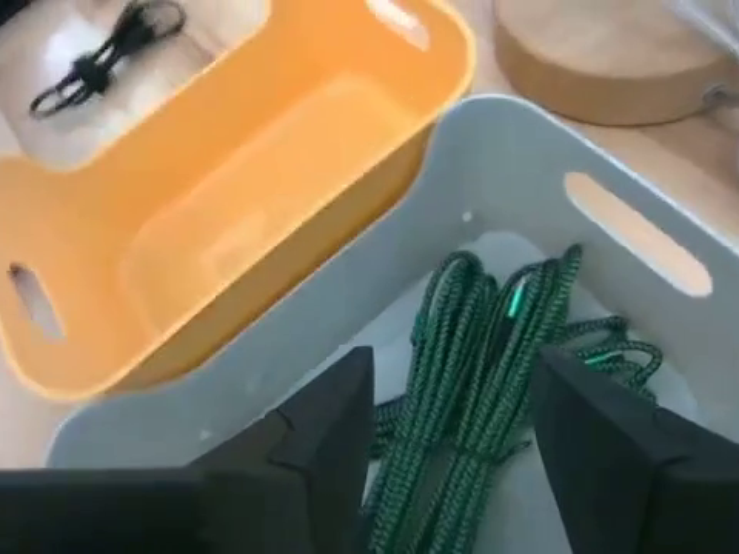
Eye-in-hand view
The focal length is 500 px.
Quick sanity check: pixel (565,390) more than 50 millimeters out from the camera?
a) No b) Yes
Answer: b
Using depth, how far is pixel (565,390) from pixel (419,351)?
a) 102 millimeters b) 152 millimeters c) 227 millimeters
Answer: a
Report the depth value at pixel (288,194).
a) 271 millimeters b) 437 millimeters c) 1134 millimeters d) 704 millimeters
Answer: a
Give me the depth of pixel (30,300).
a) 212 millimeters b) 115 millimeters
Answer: a
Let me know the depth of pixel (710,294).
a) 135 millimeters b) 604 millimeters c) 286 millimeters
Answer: a
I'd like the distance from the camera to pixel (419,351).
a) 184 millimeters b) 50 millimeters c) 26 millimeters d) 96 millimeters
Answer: a
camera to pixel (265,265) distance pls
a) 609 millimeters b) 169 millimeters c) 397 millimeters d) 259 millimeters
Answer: b
